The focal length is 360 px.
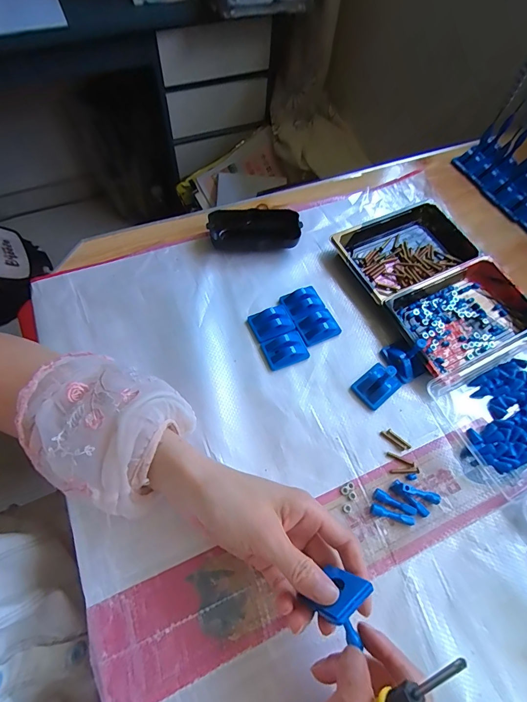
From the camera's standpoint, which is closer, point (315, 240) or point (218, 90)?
point (315, 240)

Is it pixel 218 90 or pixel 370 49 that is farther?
pixel 370 49

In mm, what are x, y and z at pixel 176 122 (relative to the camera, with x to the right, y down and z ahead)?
(-250, -658, 1044)

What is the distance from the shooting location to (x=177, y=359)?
1.228 ft

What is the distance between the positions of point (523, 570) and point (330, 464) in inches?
7.13

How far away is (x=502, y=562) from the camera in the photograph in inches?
12.25

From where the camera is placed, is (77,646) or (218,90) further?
(218,90)

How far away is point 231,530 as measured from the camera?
243mm

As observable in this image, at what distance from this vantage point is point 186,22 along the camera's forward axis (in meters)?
0.840

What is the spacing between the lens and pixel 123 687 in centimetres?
25.9

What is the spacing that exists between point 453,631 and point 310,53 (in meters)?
1.240

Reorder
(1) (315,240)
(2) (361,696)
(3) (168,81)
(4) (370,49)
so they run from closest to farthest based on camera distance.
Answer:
(2) (361,696) < (1) (315,240) < (3) (168,81) < (4) (370,49)

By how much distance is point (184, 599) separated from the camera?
28.3cm

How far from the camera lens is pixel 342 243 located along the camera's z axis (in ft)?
1.488

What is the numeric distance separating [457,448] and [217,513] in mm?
247

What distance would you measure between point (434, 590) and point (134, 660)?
0.238 meters

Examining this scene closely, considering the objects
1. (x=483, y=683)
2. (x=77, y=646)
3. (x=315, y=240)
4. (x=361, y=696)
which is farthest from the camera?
(x=315, y=240)

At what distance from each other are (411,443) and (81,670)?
38.2 centimetres

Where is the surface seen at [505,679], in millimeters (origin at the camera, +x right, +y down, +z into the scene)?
(184, 250, 276)

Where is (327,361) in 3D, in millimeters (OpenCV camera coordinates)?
(69, 11, 392)

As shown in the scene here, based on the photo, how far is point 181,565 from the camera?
0.967ft

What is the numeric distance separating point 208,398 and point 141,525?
0.404 feet

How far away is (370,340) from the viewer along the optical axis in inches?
16.00
